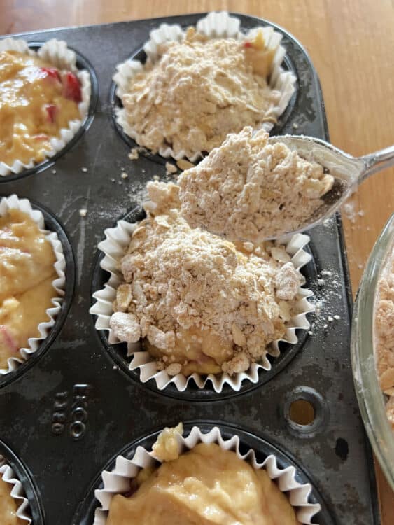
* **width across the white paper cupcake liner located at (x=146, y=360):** 0.068m
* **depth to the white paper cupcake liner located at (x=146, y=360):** 0.223m
